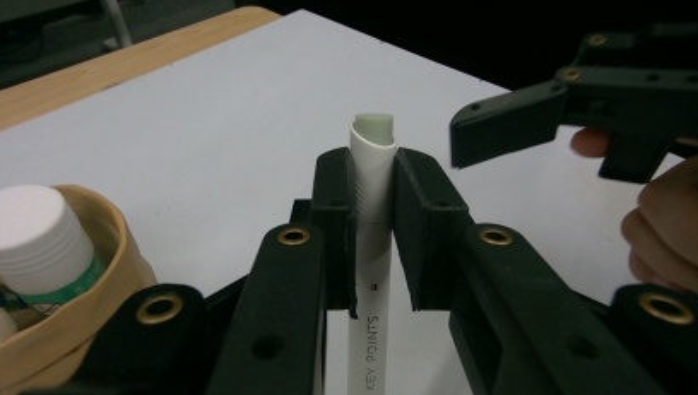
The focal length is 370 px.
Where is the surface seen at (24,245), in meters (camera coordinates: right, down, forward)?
(-0.092, 0.014, 0.104)

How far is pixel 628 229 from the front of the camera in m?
0.16

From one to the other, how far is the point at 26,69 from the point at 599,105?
1.96m

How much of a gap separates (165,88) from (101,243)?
0.22 metres

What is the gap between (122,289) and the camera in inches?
5.39

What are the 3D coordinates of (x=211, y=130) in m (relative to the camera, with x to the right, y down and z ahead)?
(-0.113, -0.055, 0.304)

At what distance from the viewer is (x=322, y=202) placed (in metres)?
0.07

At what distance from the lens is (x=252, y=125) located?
1.026 ft

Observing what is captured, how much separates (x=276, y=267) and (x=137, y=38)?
197.3 centimetres

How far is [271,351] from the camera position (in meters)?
0.05

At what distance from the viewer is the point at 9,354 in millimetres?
112

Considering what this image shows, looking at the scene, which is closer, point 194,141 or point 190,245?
point 190,245

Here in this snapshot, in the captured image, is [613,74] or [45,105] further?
[45,105]

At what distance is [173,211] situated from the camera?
0.25m

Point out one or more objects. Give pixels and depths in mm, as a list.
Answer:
- ribbed white cap [33,238]: 105 mm

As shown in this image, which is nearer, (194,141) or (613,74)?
(613,74)

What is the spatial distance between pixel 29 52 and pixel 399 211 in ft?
6.74

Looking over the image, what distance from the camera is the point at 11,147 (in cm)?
27.3
